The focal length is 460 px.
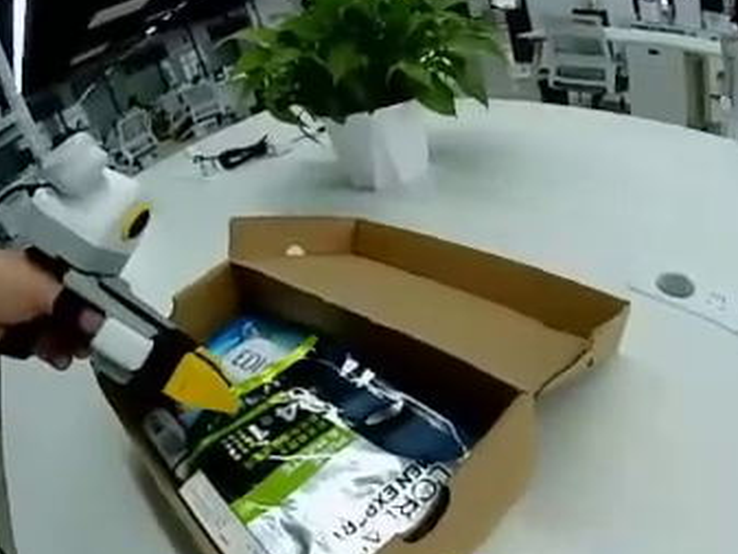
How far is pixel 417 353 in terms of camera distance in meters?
0.255

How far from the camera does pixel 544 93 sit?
324.9 centimetres

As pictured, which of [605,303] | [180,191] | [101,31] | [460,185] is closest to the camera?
[605,303]

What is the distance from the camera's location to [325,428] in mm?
247

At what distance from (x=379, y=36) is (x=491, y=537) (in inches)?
22.95

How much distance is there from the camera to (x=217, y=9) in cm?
537.4

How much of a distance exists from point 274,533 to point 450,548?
0.086m

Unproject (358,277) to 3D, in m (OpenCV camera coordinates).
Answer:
(-0.010, 0.000, 0.410)

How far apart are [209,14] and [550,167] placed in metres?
6.339

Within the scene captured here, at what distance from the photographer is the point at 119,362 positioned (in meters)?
0.233

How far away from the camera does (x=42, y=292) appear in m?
0.223

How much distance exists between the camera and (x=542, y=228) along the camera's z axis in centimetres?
49.8

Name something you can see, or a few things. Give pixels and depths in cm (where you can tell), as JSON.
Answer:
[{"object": "white round table", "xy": [728, 482]}, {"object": "potted green plant", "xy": [366, 66], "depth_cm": 57.1}, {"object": "dark-and-silver soft pouch", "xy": [323, 471], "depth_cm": 22.0}, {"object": "brown shoe box", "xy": [388, 428], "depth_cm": 23.9}, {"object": "small round grommet", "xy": [675, 285], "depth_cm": 36.8}]

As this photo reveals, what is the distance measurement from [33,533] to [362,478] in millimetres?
327

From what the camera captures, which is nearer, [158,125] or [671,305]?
[671,305]

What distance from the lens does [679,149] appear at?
63.5cm

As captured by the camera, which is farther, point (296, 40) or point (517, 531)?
point (296, 40)

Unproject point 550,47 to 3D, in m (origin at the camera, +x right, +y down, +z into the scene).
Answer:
(1.246, -1.632, 2.728)
